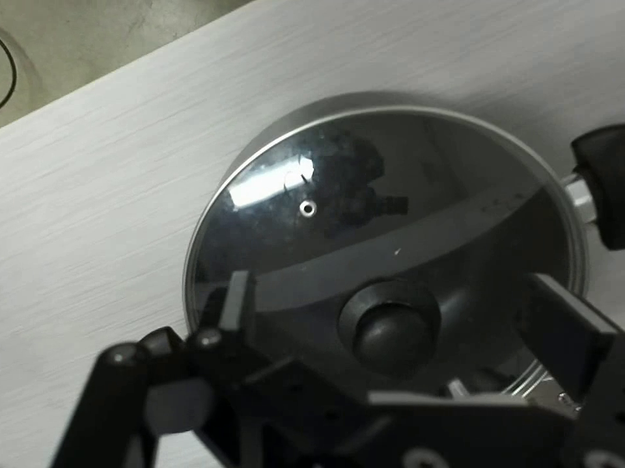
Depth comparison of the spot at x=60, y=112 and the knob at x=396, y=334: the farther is the spot at x=60, y=112.
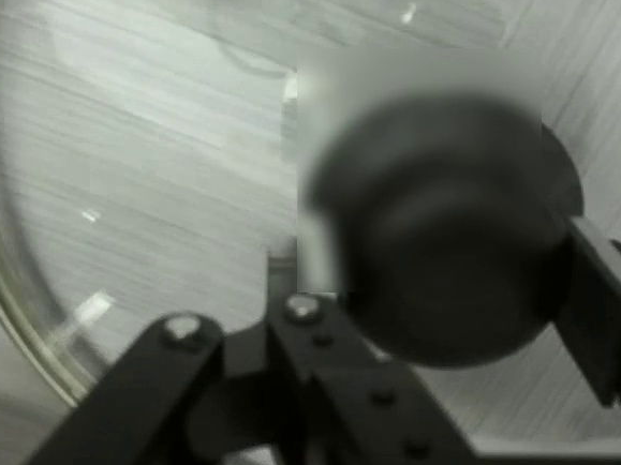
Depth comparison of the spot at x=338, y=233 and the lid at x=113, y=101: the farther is the lid at x=113, y=101.
